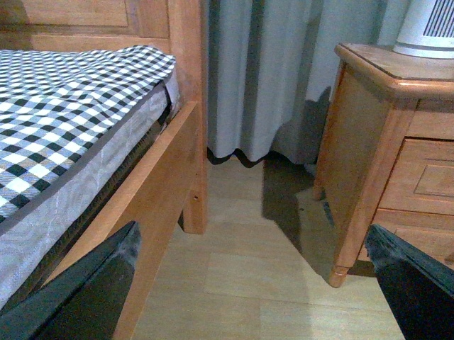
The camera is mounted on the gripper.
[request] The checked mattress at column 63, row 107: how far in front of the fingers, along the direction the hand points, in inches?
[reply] 7.8 in
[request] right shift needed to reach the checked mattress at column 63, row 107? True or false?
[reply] False
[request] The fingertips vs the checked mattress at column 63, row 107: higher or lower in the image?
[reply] Lower
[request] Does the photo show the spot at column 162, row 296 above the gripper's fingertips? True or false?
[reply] False
